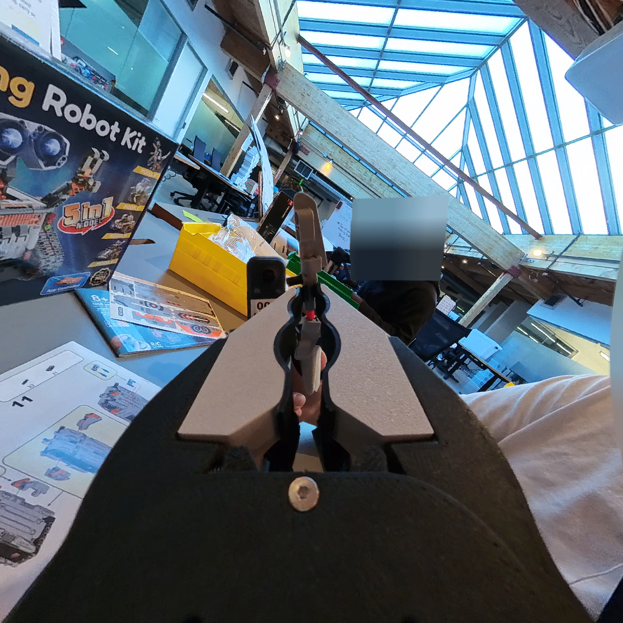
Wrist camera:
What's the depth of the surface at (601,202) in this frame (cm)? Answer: 462.9 cm
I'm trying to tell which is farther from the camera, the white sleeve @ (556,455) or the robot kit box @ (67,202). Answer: the white sleeve
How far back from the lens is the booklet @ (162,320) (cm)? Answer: 38.4 cm
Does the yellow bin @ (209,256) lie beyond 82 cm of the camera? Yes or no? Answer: no
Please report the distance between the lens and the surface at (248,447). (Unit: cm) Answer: 6.7 cm
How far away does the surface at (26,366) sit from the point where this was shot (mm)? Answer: 227 mm
